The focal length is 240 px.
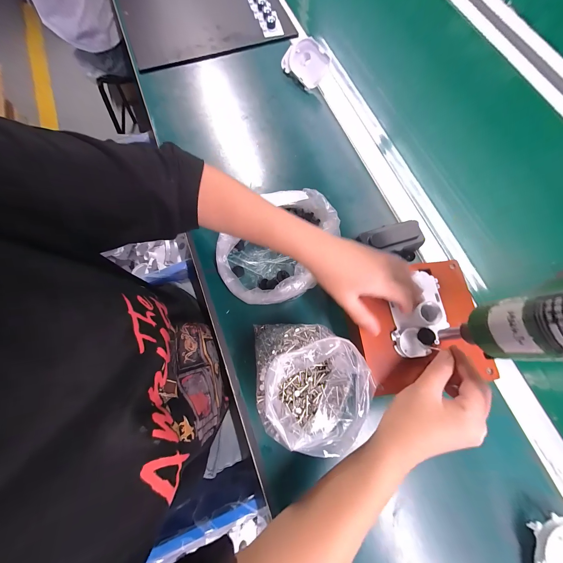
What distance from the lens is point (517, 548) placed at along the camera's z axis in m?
0.28

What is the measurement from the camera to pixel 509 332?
0.524ft

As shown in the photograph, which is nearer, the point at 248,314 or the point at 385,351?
the point at 385,351

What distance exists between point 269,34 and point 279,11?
55 mm

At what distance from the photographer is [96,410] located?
0.17 metres

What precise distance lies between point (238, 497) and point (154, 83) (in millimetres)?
850

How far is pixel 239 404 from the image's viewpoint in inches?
13.18

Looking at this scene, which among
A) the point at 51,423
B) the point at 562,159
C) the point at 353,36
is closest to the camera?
the point at 51,423

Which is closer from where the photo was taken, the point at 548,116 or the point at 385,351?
the point at 385,351

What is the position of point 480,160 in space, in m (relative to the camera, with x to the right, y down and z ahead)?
(1.239, -0.753, 1.479)

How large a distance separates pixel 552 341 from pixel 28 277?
32.8cm

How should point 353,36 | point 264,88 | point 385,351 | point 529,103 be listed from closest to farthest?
point 385,351
point 264,88
point 353,36
point 529,103

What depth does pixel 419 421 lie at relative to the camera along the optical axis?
21.4 cm

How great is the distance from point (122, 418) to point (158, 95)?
2.033ft

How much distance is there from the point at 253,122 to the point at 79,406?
0.52m

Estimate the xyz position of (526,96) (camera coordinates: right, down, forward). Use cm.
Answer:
(118.9, -90.0, 115.4)

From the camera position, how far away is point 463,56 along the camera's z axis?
104.2 cm

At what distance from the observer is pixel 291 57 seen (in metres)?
0.48

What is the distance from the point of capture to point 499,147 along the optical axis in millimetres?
1399

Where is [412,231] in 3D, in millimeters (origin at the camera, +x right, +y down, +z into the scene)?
(208, -80, 376)

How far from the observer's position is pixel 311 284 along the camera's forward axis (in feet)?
1.14

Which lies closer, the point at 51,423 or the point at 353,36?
the point at 51,423

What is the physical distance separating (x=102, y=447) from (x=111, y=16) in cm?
111.4
